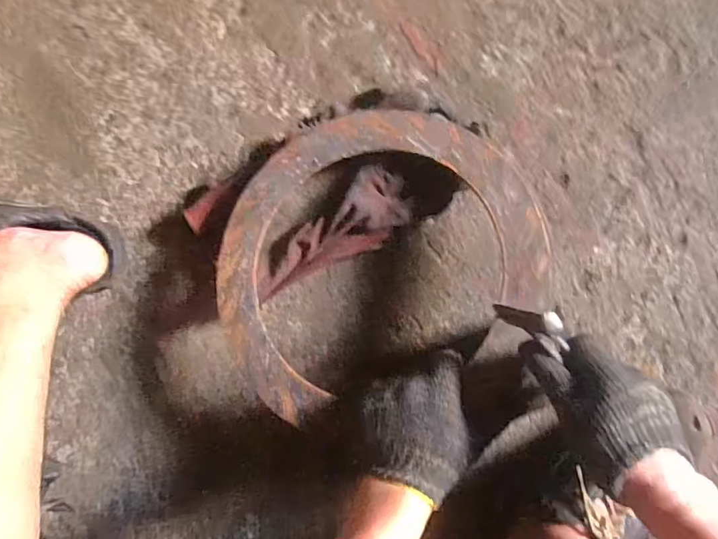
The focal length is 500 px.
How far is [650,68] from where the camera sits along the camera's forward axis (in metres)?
0.537

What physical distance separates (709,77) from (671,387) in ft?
1.116

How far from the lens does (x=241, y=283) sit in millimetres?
558

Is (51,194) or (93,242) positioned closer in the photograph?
(93,242)

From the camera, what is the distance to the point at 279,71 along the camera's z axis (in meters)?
0.632

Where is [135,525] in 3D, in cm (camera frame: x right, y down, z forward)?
(-28.5, 32.9, 67.0)

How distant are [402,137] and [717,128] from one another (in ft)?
1.127

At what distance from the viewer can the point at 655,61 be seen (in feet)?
1.756

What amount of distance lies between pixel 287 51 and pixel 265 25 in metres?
0.044

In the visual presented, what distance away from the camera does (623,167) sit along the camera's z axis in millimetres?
541

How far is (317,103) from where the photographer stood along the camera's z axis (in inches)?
24.45

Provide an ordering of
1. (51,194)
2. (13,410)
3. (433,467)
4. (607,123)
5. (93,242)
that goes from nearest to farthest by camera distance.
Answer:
(433,467) < (13,410) < (607,123) < (93,242) < (51,194)

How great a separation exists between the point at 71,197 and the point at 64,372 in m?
0.229

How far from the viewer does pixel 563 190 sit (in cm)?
55.4

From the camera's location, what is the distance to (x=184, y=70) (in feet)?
2.175

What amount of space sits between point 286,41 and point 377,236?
0.892ft

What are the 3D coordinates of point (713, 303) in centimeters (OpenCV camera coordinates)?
(38.6, 3.7, 52.2)

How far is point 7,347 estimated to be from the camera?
0.522 meters

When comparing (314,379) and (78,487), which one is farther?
(78,487)

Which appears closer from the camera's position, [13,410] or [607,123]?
[13,410]

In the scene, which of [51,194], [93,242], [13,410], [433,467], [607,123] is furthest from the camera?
[51,194]

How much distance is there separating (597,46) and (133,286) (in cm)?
63.4

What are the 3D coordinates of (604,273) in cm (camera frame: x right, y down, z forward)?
(27.4, 0.4, 54.4)
